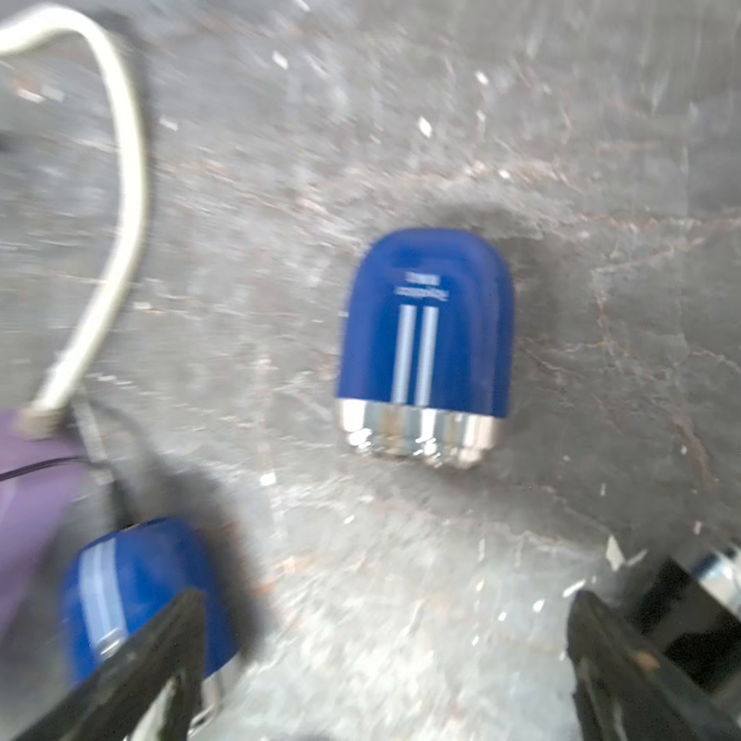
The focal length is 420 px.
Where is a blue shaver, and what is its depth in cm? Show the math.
Position in the image: (428, 328)
Edges: (416, 456), (441, 229)
Size in the image = sqrt((441 - 416)^2 + (456 - 229)^2) = 228 px
Actual size ≈ 6.7 cm
Depth = focal length * actual size / size in the image = 420 * 6.7 / 228 = 12.3 cm
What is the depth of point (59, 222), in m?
0.201
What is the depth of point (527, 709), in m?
0.141
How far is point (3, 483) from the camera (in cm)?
15.7
